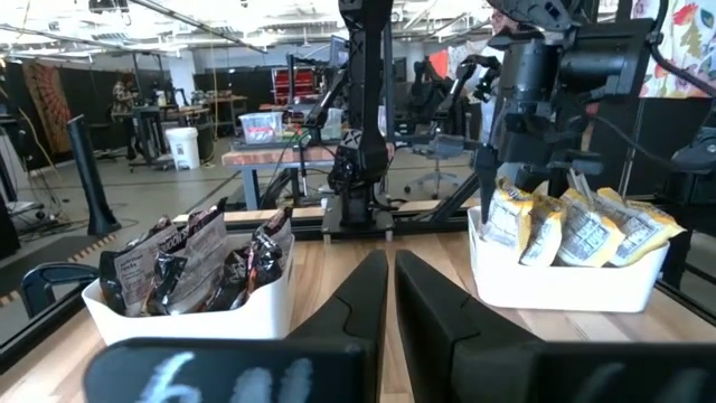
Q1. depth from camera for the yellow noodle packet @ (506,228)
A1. 39.9 centimeters.

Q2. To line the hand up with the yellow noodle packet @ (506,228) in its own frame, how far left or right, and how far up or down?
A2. Right: 15.0 centimeters and down: 10.6 centimeters.

